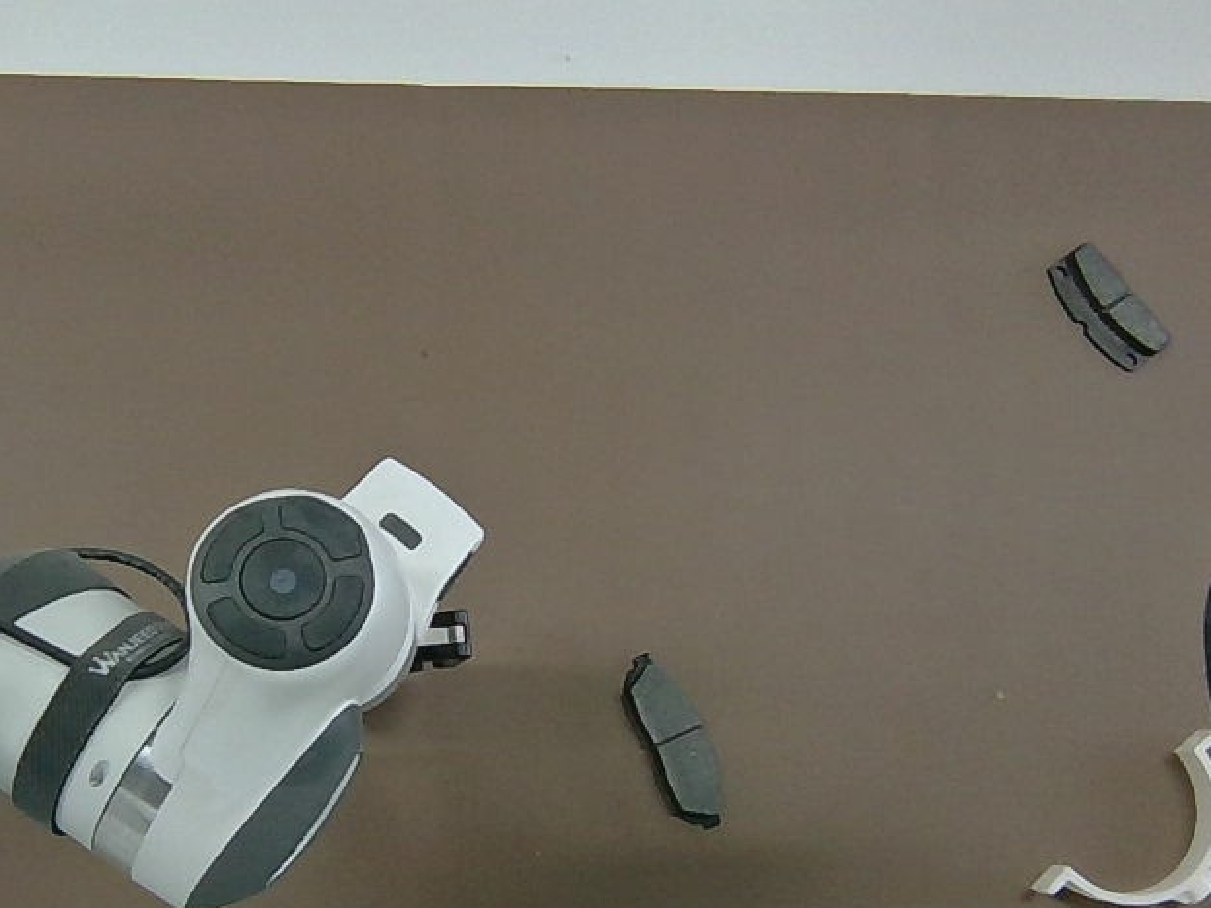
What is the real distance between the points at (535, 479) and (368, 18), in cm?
35.2
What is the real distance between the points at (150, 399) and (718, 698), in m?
0.43
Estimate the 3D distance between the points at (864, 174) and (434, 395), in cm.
34.0
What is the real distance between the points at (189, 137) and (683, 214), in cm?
34.7
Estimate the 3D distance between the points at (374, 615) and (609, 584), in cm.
39.3
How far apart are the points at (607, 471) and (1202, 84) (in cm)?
50.9
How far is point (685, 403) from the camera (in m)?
0.90
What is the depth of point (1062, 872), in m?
0.86
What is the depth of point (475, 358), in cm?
90.0
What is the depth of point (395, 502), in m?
0.66
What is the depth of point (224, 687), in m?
0.51
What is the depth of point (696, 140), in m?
0.93
